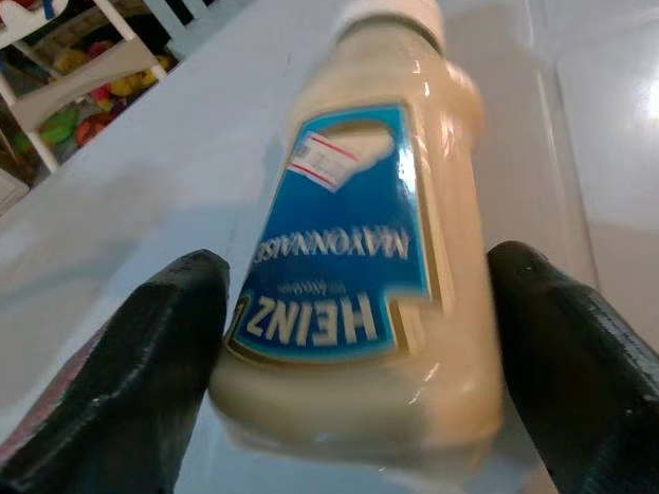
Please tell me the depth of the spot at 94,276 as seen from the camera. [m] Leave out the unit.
0.181
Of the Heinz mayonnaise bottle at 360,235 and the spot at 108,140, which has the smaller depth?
Heinz mayonnaise bottle at 360,235
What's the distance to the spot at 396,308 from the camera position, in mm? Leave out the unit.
70
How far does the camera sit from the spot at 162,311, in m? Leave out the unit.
0.069
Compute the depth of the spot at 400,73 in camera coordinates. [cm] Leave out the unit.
10.0
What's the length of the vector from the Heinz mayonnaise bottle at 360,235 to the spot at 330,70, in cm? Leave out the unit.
5.7
